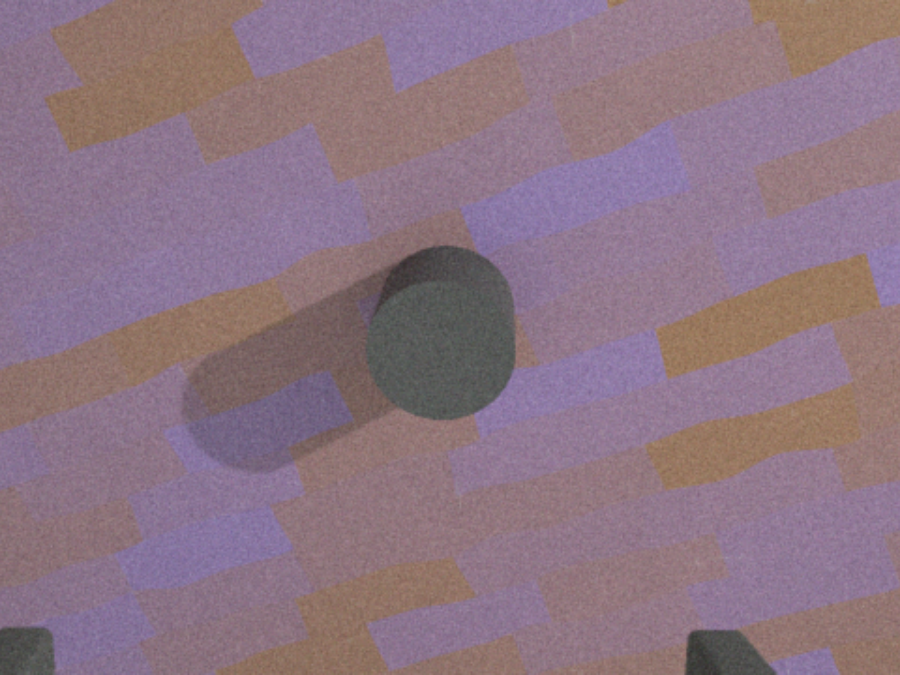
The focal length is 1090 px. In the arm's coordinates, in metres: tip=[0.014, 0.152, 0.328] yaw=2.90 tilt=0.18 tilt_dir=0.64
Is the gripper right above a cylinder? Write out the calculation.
Cylinder: at (443, 334)
Where the gripper would land: (451, 203)
Gap right in the image ≈ -0.001 m
Gap up in the image ≈ -0.031 m
Image right, in the arm's axes = (cos(yaw), sin(yaw)) = (cos(2.90), sin(2.90)) = (-0.971, 0.239)
Image up, in the arm's axes = (-sin(yaw), cos(yaw)) = (-0.239, -0.971)
Move = gap right · image right + gap up · image up = -0.001 · (-0.971, 0.239) + (-0.031) · (-0.239, -0.971) = (0.008, 0.030) m
New position = tip + move = (0.014, 0.152) + (0.008, 0.030) = (0.022, 0.182) m
Length of the move = √(0.008² + 0.030²) = 0.031 m
Lined up (within 0.02 m)? 0.031 ≥ 0.02, so no
